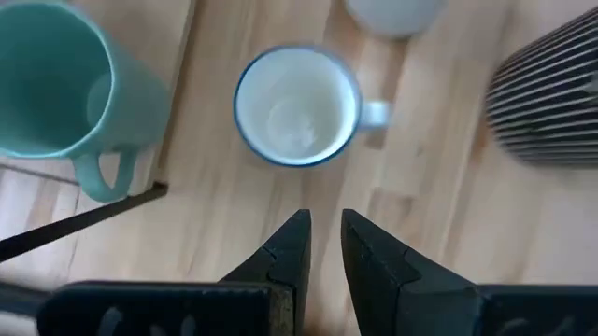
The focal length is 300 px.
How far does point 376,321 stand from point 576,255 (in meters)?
0.368

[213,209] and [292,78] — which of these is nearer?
[292,78]

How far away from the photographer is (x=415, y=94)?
309 mm

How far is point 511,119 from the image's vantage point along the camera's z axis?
10.99 inches

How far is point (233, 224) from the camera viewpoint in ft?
1.012

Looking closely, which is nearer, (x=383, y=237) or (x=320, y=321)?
(x=383, y=237)

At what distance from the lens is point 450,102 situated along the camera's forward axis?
310mm

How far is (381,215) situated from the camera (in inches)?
12.24

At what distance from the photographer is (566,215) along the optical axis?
314 millimetres

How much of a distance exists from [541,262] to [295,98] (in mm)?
309

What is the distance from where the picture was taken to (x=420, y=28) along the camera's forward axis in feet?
0.970

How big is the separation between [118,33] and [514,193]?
0.410m

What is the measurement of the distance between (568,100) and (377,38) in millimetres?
170

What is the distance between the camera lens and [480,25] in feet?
1.015

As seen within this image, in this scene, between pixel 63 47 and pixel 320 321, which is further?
pixel 320 321

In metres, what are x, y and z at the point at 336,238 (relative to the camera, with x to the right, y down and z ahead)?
(0.037, 0.069, 0.310)

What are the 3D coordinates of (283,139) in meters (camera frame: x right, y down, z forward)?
(-0.017, -0.032, 0.305)

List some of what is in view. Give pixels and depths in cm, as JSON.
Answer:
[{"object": "white mug", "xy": [298, 105], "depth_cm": 30.4}]
